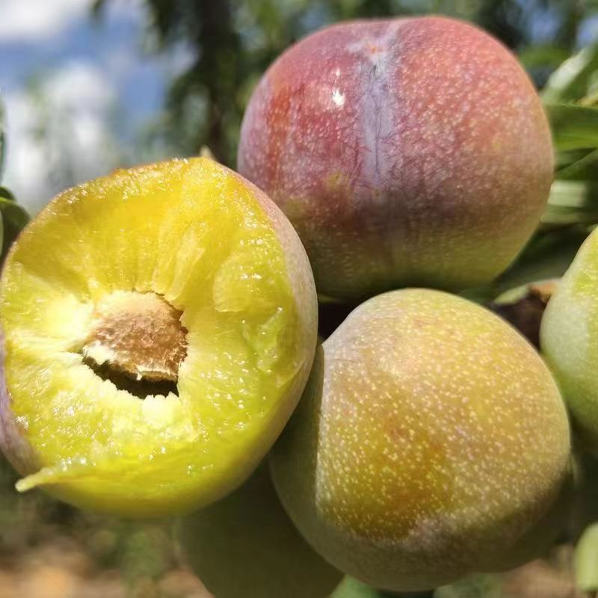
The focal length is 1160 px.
### What's the depth of the red blushed plum at (400, 154) in this frame?
193 mm

### From this photo, how wide is the red blushed plum at (400, 154)?
53 mm

